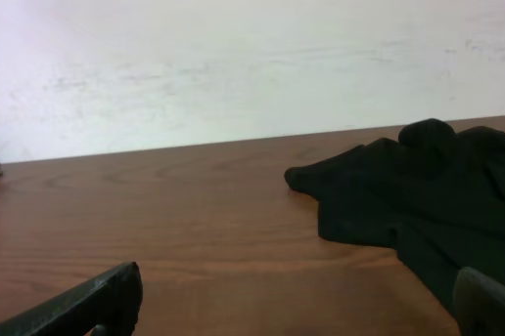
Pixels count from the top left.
Relative to the end effector, the black fabric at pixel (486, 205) falls on the right.
The forward offset of the black fabric from the gripper's fingertips along the approach axis is 23.0 cm.
